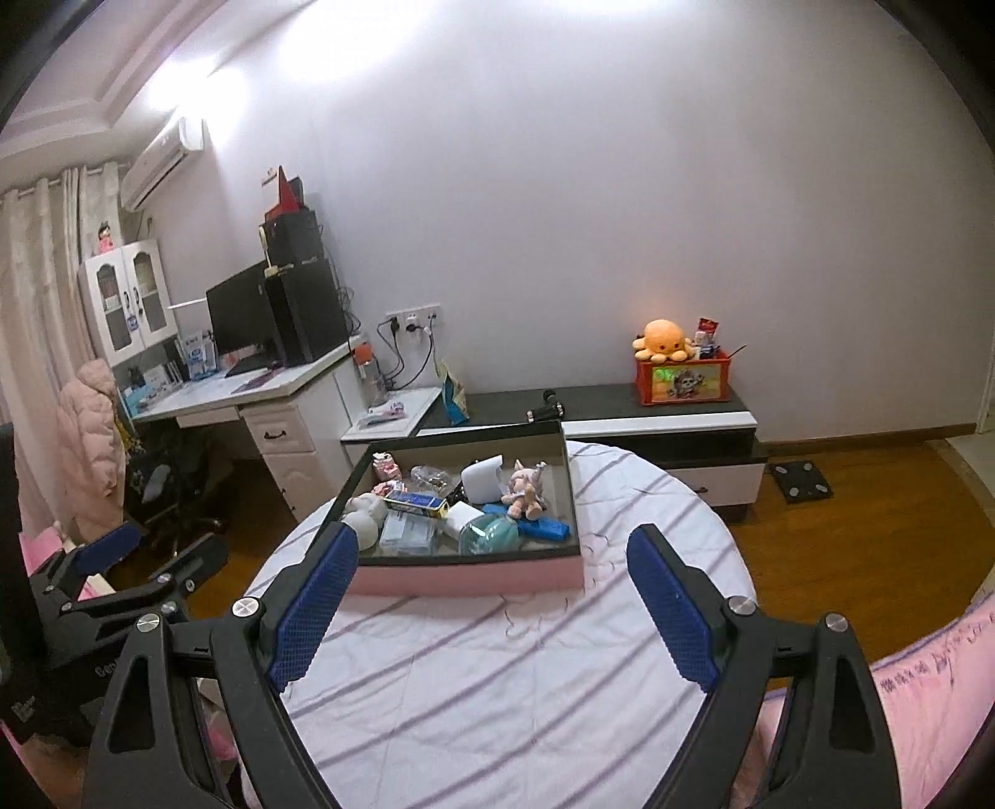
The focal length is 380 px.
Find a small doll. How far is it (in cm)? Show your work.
Location: (523, 498)
Edges: (522, 518), (525, 467)
Span in pixels = √((525 - 522)² + (518 - 467)²) = 51 px
Physical span ≈ 5.9 cm
Distance from the camera = focal length × physical span / span in pixels = 380 × 5.9 / 51 = 44.0 cm
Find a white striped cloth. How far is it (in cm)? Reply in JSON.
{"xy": [544, 701], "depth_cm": 23.8}
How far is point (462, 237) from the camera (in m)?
1.30
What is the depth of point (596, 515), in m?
0.41
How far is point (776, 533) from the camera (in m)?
1.05
